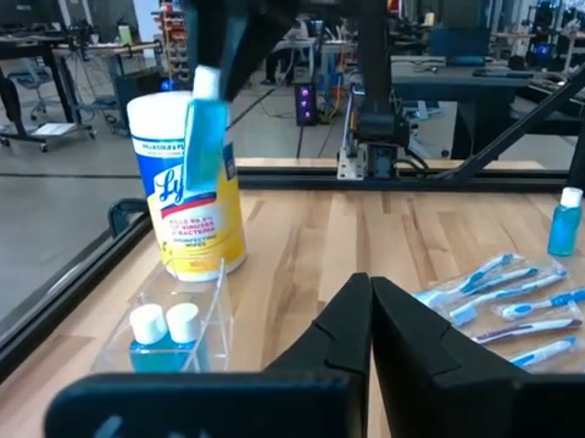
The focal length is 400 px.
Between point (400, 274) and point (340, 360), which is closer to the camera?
point (340, 360)

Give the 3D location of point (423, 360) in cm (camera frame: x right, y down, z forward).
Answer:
(2.1, 2.2, 6.0)

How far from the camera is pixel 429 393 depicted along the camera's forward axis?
0.057 meters

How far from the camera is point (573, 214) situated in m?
0.494

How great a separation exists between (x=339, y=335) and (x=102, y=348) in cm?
43.3

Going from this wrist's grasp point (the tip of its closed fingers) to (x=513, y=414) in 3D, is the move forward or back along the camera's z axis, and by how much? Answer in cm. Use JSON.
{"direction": "back", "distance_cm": 7.3}

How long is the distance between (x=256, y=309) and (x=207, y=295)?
63mm

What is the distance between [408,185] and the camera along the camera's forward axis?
718 millimetres

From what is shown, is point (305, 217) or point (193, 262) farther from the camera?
point (305, 217)

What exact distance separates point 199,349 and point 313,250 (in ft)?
0.896

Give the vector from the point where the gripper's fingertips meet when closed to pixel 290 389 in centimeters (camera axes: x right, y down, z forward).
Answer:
(-2.2, -0.5, -7.3)

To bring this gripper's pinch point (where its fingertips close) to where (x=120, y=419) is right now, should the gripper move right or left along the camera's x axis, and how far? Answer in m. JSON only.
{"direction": "left", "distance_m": 0.037}

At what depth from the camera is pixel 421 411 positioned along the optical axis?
0.061 metres

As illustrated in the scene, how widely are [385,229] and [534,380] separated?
23.21 inches

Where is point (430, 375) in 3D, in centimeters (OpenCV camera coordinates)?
(2.1, 2.3, 5.6)

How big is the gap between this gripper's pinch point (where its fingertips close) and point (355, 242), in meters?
0.479

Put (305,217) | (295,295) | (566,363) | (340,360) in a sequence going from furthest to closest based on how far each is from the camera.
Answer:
1. (305,217)
2. (295,295)
3. (566,363)
4. (340,360)

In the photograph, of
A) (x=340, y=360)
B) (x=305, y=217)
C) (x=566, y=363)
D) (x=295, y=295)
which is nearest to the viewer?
(x=340, y=360)

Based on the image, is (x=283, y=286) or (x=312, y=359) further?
(x=283, y=286)

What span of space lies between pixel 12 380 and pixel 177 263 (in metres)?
0.187

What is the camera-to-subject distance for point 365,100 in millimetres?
615

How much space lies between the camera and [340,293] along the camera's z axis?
91 millimetres

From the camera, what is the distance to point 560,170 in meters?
0.741

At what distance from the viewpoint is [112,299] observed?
19.77 inches

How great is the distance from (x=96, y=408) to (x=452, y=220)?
64.5cm

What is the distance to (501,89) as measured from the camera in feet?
3.447

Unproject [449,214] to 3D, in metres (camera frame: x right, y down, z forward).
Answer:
(0.262, -0.007, 0.636)
